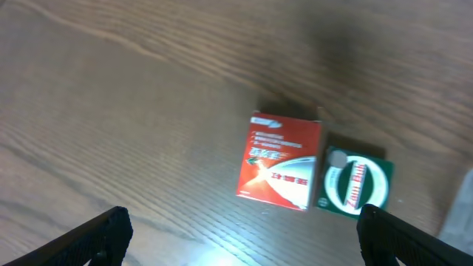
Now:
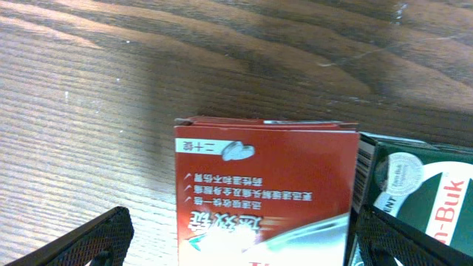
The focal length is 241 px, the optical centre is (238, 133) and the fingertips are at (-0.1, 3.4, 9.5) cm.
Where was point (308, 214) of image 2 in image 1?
[299, 153]
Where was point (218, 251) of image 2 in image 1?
[259, 166]
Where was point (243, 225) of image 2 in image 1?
[271, 155]
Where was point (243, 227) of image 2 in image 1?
[271, 155]
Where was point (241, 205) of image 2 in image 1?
[272, 146]
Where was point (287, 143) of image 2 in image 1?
[294, 124]
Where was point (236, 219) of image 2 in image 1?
[269, 152]
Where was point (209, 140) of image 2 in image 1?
[264, 119]
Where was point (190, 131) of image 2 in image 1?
[258, 114]
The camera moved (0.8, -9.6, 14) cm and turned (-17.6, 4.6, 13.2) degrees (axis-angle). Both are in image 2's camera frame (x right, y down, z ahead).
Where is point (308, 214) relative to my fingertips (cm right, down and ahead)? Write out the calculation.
Same point in image 1: (299, 153)
Lens distortion: small
Corrected for the turn = (299, 153) rotated by (17.6, -4.6, -13.2) degrees = (275, 66)
Shift in y = 66 − 214 = -148 px
Pixels from centre = 66 − 133 = -67 px
Depth = (focal length × move down − pixels from centre × move ahead) / shift = (241 × (-9.6) − (-67) × 14) / (-148) = (-2313.6 − (-938)) / (-148) = -1375.6 / (-148) = 9.3 cm
Right of the camera = (x − centre x) × depth / focal length = (308 − 238) × 9.3 / 241 = 2.7 cm
Down from the camera = (y − centre y) × depth / focal length = (214 − 133) × 9.3 / 241 = 3.1 cm
Offset = (right, down, depth) − fingertips = (2.7, 3.1, 9.3) − (-0.1, 3.4, 9.5) = (2.8, -0.3, -0.2) cm
Is that point where the fingertips would close? maybe
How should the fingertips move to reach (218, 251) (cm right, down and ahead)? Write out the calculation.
Same point in image 1: (259, 166)
Lens distortion: small
Corrected for the turn = (259, 166) rotated by (17.6, -4.6, -13.2) degrees = (238, 89)
Shift in y = 89 − 251 = -162 px
Pixels from centre = 89 − 133 = -44 px
Depth = (focal length × move down − pixels from centre × move ahead) / shift = (241 × (-9.6) − (-44) × 14) / (-162) = (-2313.6 − (-616)) / (-162) = -1697.6 / (-162) = 10.5 cm
Right of the camera = (x − centre x) × depth / focal length = (218 − 238) × 10.5 / 241 = -0.9 cm
Down from the camera = (y − centre y) × depth / focal length = (251 − 133) × 10.5 / 241 = 5.1 cm
Offset = (right, down, depth) − fingertips = (-0.9, 5.1, 10.5) − (-0.1, 3.4, 9.5) = (-0.8, 1.7, 1.0) cm
Is that point where the fingertips would close? no
